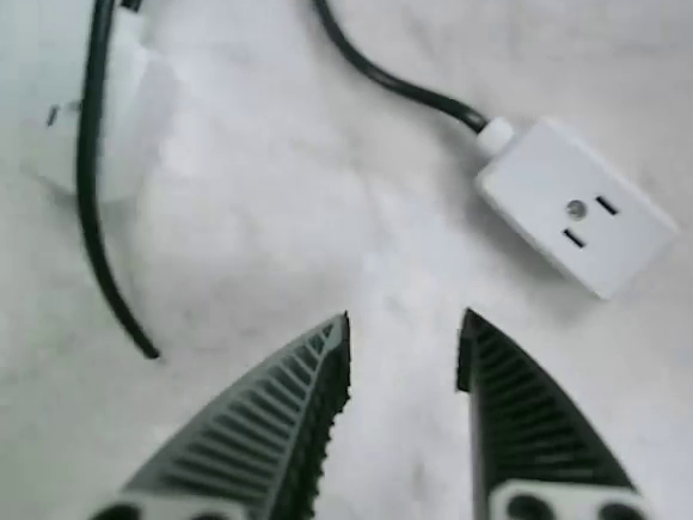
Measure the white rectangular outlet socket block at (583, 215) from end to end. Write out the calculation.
True size: about 5.3 cm
Endpoints: (504, 144), (641, 267)
Size in pixels = sqrt((641 - 504)^2 + (267 - 144)^2) = 184 px
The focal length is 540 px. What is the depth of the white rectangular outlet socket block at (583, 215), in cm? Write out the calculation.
Distance from the camera = focal length * true size / size in pixels = 540 * 5.3 / 184 = 15.6 cm
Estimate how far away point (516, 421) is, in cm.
9.6
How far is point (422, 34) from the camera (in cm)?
14.3
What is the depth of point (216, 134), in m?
0.155
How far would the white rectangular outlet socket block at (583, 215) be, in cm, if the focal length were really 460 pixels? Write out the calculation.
Distance from the camera = focal length * true size / size in pixels = 460 * 5.3 / 184 = 13.2 cm
